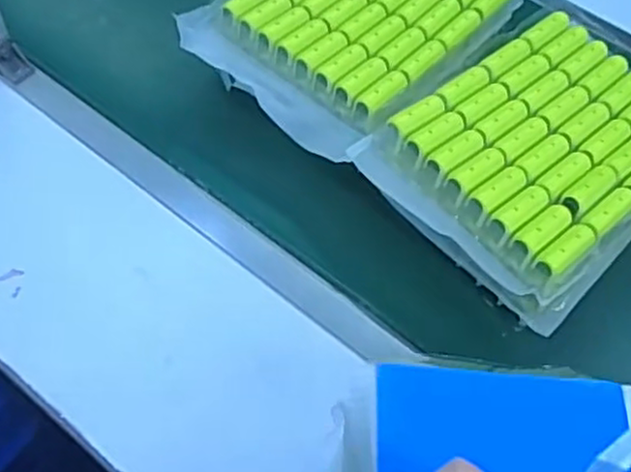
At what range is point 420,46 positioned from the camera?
2.895 ft

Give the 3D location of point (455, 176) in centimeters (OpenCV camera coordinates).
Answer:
(15.4, -6.7, 76.9)

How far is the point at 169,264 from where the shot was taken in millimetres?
815

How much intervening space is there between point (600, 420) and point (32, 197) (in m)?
0.666

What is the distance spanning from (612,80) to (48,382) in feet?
2.432

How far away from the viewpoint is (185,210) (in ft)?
2.783

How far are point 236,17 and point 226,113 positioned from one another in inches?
5.42

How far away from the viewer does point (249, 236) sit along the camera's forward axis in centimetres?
84.9

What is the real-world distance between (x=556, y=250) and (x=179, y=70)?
58.5 cm

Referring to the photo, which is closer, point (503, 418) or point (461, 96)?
point (503, 418)

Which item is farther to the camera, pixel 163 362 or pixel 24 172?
pixel 24 172

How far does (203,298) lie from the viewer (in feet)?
2.633

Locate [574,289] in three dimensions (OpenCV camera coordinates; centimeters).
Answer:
(27.9, 5.6, 75.9)

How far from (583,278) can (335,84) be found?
35.7 centimetres

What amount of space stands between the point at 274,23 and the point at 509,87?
0.304 m

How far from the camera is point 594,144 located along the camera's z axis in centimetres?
81.3

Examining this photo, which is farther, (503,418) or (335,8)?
(335,8)

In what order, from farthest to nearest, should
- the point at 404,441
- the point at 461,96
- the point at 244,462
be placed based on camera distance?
the point at 461,96
the point at 244,462
the point at 404,441

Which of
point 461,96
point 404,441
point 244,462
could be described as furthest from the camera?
point 461,96

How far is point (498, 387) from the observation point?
0.514 metres

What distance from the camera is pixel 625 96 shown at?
852mm

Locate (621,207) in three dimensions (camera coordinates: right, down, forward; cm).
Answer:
(33.7, -3.3, 76.8)

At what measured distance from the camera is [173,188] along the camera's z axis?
0.863 m
